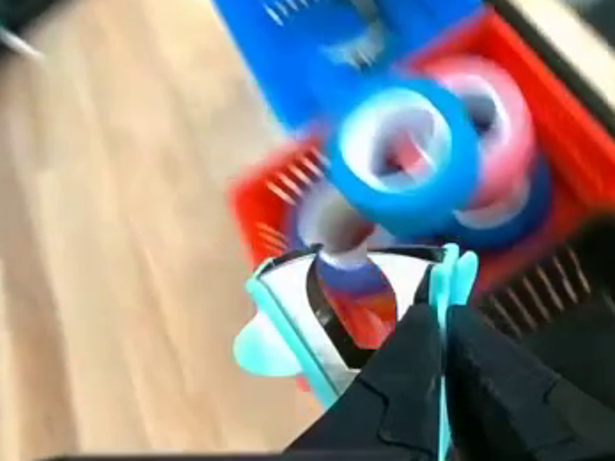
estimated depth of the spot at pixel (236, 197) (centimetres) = 28.1
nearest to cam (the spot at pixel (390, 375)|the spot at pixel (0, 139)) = spot at pixel (390, 375)
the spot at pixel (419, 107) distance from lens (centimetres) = 22.7
